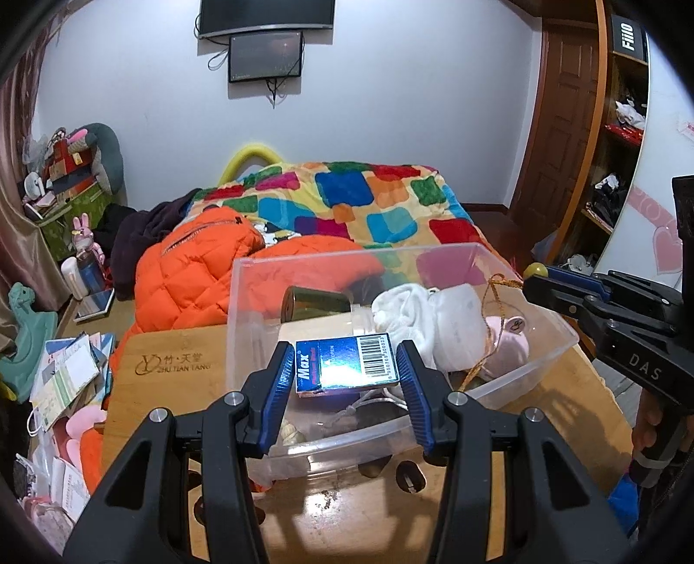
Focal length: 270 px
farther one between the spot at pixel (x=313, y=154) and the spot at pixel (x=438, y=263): The spot at pixel (x=313, y=154).
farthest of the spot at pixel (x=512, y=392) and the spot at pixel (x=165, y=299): The spot at pixel (x=165, y=299).
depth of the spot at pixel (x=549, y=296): 126mm.
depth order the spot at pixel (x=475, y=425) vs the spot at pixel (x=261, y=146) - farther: The spot at pixel (x=261, y=146).
